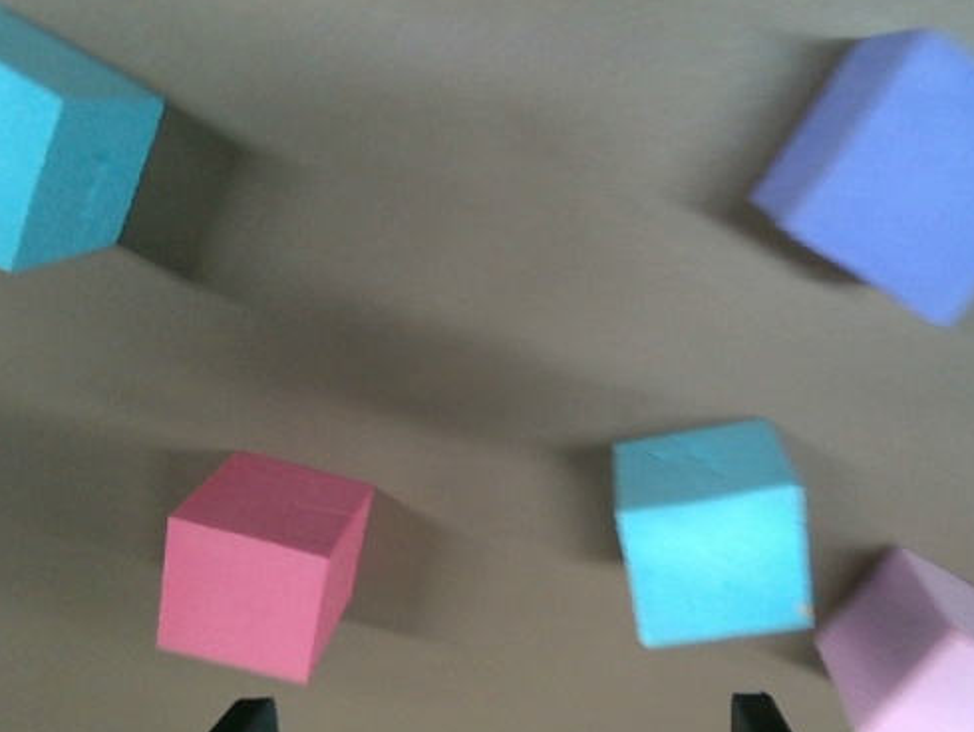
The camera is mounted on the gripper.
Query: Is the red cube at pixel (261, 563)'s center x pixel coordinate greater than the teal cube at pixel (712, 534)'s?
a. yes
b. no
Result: b
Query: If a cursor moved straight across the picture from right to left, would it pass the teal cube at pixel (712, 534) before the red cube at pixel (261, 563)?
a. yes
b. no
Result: a
